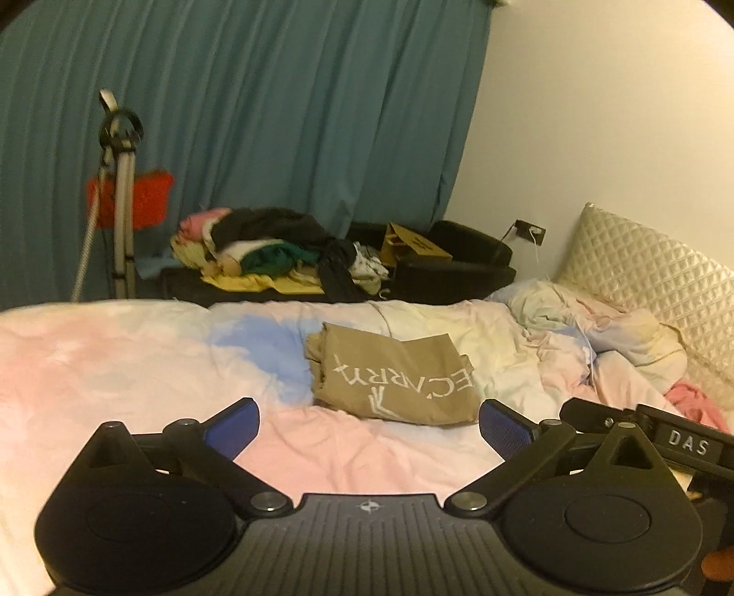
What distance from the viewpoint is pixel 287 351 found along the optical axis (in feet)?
2.193

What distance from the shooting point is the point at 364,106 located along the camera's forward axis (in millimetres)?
1563

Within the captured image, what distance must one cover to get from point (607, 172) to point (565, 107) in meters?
0.410

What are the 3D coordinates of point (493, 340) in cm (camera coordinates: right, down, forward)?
(34.6, 7.9, 93.4)

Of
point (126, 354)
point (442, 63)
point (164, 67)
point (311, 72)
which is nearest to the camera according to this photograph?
point (126, 354)

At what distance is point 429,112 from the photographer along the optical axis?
175.5 centimetres

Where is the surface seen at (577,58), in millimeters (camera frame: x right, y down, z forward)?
(1021, -1265, 1109)

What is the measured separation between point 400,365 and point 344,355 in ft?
0.371

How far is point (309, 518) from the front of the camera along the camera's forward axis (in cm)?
5.5

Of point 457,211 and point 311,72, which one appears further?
point 457,211

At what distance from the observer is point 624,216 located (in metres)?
1.102

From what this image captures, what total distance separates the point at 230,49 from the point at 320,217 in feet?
3.342

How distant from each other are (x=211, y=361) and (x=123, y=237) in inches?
29.96

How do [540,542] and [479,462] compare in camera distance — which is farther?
[479,462]

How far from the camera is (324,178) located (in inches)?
65.16

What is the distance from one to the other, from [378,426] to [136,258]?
1.351 meters

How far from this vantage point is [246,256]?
122.6 centimetres

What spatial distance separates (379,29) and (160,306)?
5.728ft

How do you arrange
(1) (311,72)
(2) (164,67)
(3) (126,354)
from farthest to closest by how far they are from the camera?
(1) (311,72), (2) (164,67), (3) (126,354)

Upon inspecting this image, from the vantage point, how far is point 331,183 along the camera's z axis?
5.538ft

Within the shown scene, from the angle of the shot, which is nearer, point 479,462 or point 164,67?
point 479,462

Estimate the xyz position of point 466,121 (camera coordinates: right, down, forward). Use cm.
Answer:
(58.5, -118.6, 182.1)

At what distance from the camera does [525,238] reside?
155.8 cm
